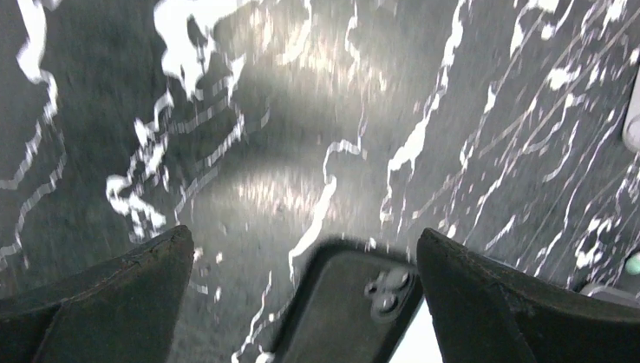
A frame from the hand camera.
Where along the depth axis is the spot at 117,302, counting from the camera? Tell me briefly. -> Maybe 9.0 centimeters.
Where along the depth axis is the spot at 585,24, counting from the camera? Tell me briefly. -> Maybe 21.4 centimeters.
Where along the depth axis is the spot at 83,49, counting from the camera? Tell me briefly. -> Maybe 14.7 centimeters.
